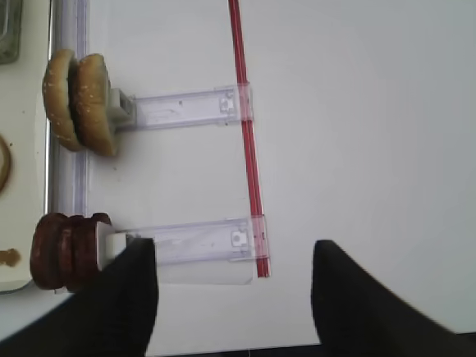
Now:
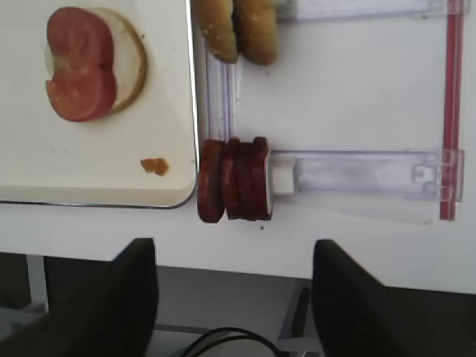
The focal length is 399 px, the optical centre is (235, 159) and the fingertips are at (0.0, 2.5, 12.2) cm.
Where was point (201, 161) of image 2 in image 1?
[38, 227]
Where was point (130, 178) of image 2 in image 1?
out of view
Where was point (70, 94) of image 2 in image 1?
out of view
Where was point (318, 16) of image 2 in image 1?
[154, 125]
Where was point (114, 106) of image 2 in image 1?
out of view
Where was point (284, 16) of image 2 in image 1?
[126, 124]
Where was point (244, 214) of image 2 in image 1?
[82, 281]
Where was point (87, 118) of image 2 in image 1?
out of view
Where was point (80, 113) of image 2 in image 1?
out of view
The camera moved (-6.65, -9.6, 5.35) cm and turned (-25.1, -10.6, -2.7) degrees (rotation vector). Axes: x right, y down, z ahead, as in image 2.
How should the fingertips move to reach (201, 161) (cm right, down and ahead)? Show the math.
Match in image 1: (38, 227)
Lens distortion: small
Without the rotation = (38, 227) rotated by (25.1, 10.6, 2.7) degrees = (121, 42)
Parallax in y = 42 - 161 = -119 px
Pixels from centre = 42 - 159 = -117 px
Depth = (focal length · move down - pixels from centre · move ahead) / parallax = (399 · (-9.6) - (-117) · 5.35) / (-119) = (-3830.4 - (-625.95)) / (-119) = -3204.45 / (-119) = 26.9 cm
Right of the camera = (x - centre x) · depth / focal length = (201 - 235) · 26.9 / 399 = -2.3 cm
Down from the camera = (y - centre y) · depth / focal length = (161 - 159) · 26.9 / 399 = 0.1 cm
Offset = (right, down, depth) - fingertips = (-2.3, 0.1, 26.9) - (0.0, 2.5, 12.2) = (-2.3, -2.4, 14.7) cm
Would the fingertips close on that exact spot? no
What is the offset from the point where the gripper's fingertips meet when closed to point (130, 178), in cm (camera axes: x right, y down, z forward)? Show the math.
Match in image 1: out of view, so can't triangulate
Depth ≈ 35.3 cm
Right of the camera = (x - centre x) · depth / focal length = (130 - 235) · 35.3 / 399 = -9.3 cm
Down from the camera = (y - centre y) · depth / focal length = (178 - 159) · 35.3 / 399 = 1.7 cm
Offset = (right, down, depth) - fingertips = (-9.3, 1.7, 35.3) - (0.0, 2.5, 12.2) = (-9.3, -0.8, 23.1) cm
Would the fingertips close on that exact spot? no
